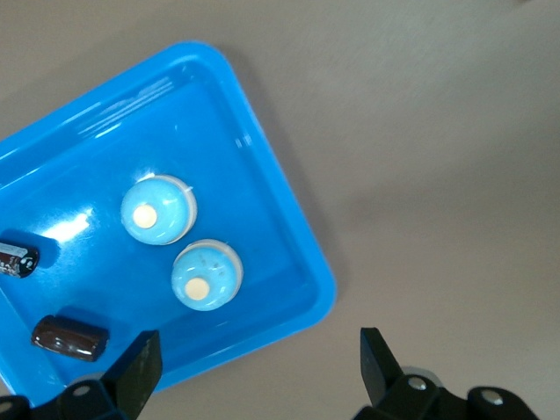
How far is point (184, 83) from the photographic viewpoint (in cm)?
29.8

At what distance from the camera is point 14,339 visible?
0.34 meters

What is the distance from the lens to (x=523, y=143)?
11.76 inches

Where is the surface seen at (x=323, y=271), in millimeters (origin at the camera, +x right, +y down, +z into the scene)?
(37, 54, 295)

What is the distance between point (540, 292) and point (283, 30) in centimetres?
34.1

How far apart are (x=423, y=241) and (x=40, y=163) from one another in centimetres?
36.4

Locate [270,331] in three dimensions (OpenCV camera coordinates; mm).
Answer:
(-9, 111, 309)

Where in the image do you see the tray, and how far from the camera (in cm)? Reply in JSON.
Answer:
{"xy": [105, 141], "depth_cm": 31.1}

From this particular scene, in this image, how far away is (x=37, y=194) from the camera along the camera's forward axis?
32.3 centimetres

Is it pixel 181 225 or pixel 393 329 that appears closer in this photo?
pixel 181 225

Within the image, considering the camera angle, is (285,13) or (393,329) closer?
(285,13)

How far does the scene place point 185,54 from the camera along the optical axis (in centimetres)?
26.6

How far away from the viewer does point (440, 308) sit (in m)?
0.33

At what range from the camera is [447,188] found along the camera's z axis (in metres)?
0.31

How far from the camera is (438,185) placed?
308mm

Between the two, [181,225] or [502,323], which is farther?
[502,323]

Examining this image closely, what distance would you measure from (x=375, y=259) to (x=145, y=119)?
249 mm

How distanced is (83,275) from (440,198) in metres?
0.35
